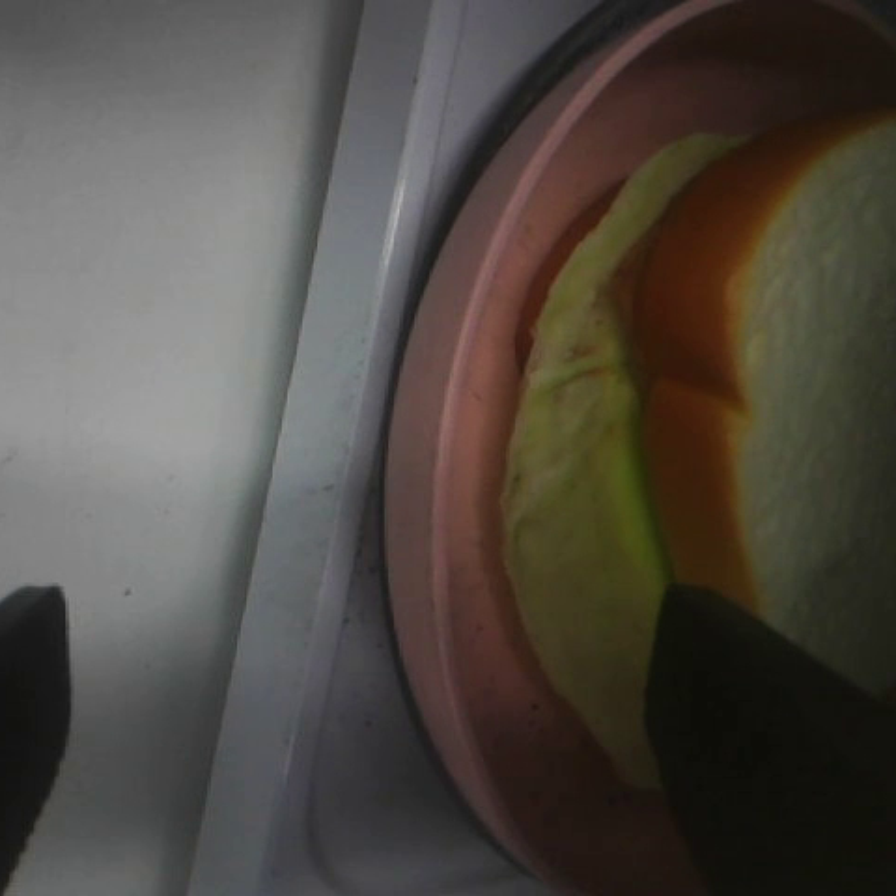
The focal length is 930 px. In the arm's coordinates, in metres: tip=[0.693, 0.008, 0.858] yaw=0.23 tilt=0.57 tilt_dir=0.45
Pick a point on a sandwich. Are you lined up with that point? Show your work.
Sandwich: pixel (812, 409)
Spot straight below the gripper: (83, 442)
Offset right in the image ≈ 0.121 m
Offset up in the image ≈ 0.014 m
Image right, in the arm's axes = (cos(yaw), sin(yaw)) = (cos(0.23), sin(0.23)) = (0.974, 0.228)
Image up, in the arm's axes = (-sin(yaw), cos(yaw)) = (-0.228, 0.974)
Move = offset right · image right + offset up · image up = 0.121 · (0.974, 0.228) + 0.014 · (-0.228, 0.974) = (0.115, 0.041) m
Goal = tip + move = (0.693, 0.008) + (0.115, 0.041) = (0.808, 0.049) m
Length of the move = √(0.115² + 0.041²) = 0.122 m
Lined up (within 0.02 m)? 0.122 ≥ 0.02, so no
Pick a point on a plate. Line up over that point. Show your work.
Plate: pixel (439, 523)
Spot straight below the gripper: (83, 442)
Offset right in the image ≈ 0.032 m
Offset up in the image ≈ 0.003 m
Image right, in the arm's axes = (cos(yaw), sin(yaw)) = (cos(0.23), sin(0.23)) = (0.974, 0.228)
Image up, in the arm's axes = (-sin(yaw), cos(yaw)) = (-0.228, 0.974)
Move = offset right · image right + offset up · image up = 0.032 · (0.974, 0.228) + 0.003 · (-0.228, 0.974) = (0.030, 0.010) m
Goal = tip + move = (0.693, 0.008) + (0.030, 0.010) = (0.723, 0.018) m
Length of the move = √(0.030² + 0.010²) = 0.032 m
Lined up to begin with (within 0.02 m)? 0.032 ≥ 0.02, so no
